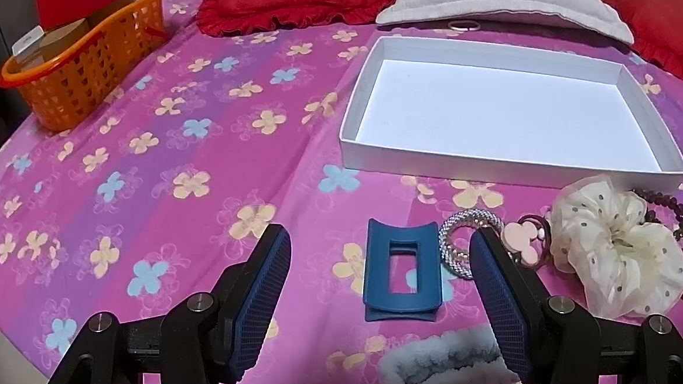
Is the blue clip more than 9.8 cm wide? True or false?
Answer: false
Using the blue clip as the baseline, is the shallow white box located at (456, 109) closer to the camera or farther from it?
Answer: farther
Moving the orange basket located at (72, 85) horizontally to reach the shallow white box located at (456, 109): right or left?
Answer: right
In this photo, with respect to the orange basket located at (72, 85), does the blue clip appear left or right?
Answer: right
